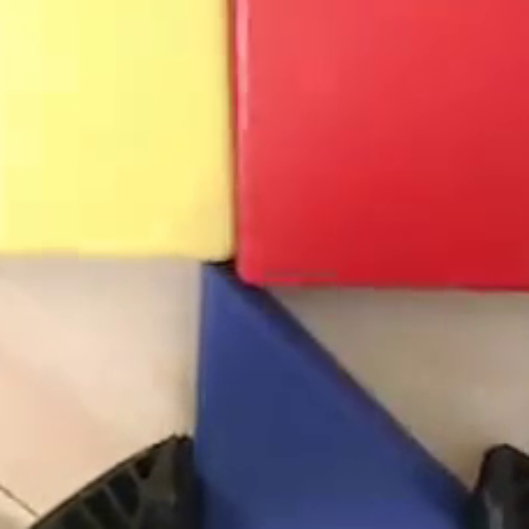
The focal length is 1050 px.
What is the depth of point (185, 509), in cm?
11.4
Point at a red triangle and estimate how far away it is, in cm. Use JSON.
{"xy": [502, 88], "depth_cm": 9.9}
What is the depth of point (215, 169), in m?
0.105
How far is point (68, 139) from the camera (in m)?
0.104
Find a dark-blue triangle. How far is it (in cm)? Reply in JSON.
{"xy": [333, 523], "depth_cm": 12.0}
